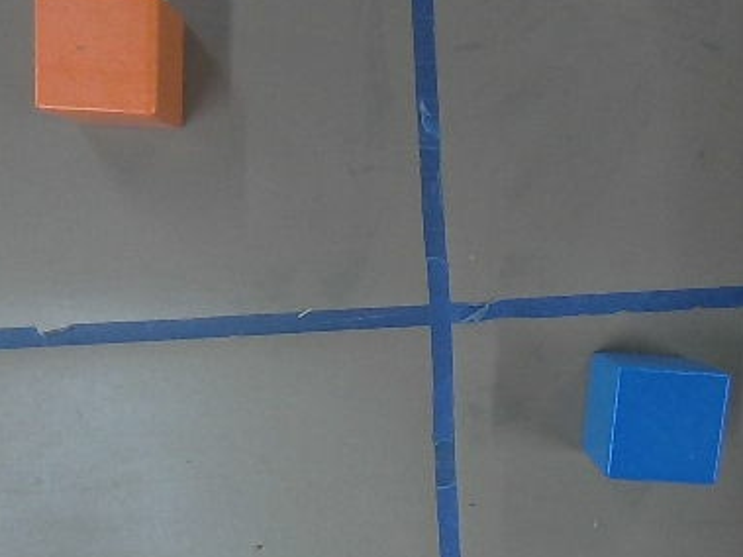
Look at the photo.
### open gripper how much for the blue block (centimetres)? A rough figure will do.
6

